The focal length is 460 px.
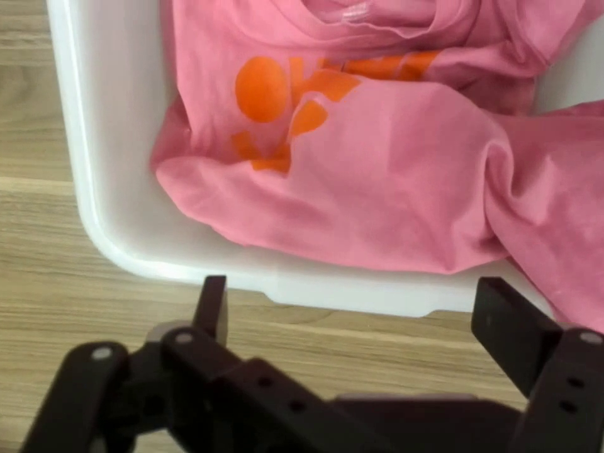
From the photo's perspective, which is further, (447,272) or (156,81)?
(156,81)

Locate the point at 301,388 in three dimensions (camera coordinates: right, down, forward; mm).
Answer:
(0, 31, 90)

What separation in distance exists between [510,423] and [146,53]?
23.5 cm

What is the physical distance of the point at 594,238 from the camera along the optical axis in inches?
8.09

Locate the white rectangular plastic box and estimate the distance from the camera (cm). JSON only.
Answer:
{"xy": [119, 126], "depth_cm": 22.0}

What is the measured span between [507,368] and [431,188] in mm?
98

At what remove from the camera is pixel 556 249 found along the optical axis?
209 millimetres

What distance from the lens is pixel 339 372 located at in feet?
1.24

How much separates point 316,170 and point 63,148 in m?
0.19

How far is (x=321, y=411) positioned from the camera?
0.271ft

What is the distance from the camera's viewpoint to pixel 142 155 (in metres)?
0.25

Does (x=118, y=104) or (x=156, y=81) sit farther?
(x=156, y=81)

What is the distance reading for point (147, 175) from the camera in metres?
0.25

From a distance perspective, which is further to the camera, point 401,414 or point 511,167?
point 511,167

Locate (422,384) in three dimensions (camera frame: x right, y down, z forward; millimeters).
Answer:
(96, 126, 378)

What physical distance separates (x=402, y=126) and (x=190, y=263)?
12.2 centimetres

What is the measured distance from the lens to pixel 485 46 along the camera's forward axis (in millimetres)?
241

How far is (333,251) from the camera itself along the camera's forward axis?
0.695 ft
